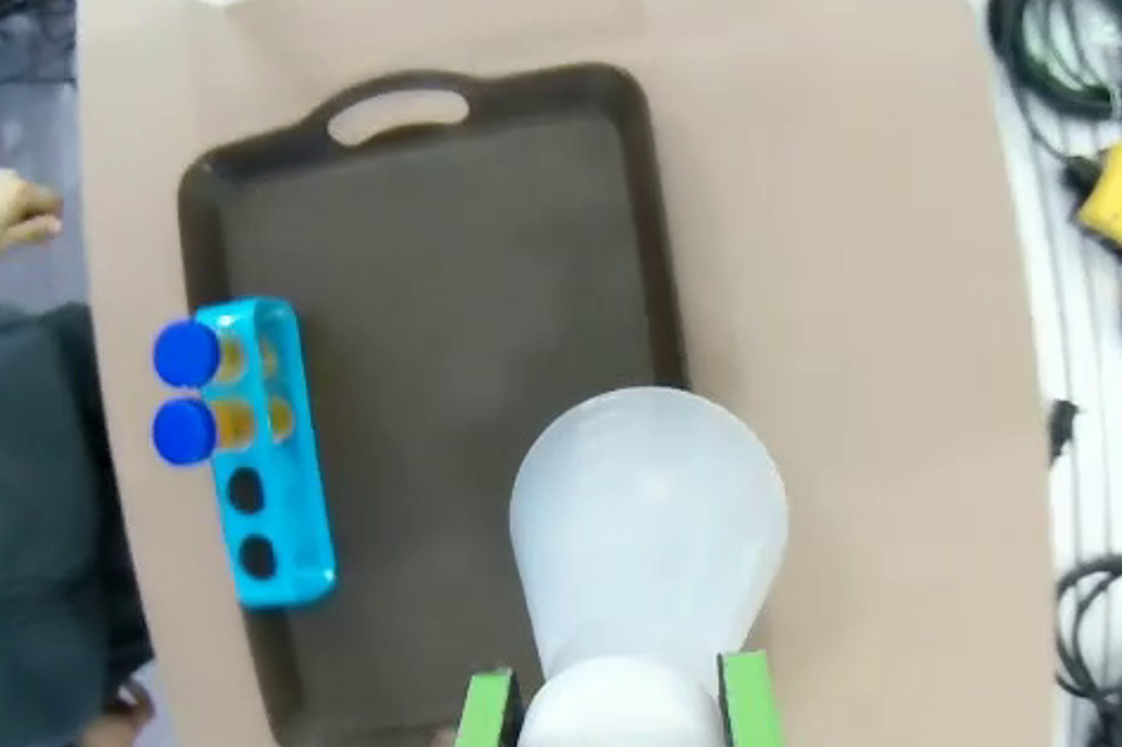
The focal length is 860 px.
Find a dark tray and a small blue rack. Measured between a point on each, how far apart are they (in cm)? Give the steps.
Dark tray: pixel (473, 266), depth ≈ 48.8 cm
Small blue rack: pixel (271, 501), depth ≈ 46.6 cm
Offset across the image ≈ 17.5 cm
Depth offset = 48.8 - 46.6 = 2.2 cm
Distance = √(offset across the image² + depth offset²) = √(17.5² + 2.2²) = 17.6 cm
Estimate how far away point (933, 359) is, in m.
0.465
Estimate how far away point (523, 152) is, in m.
0.476
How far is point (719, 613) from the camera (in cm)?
17.9
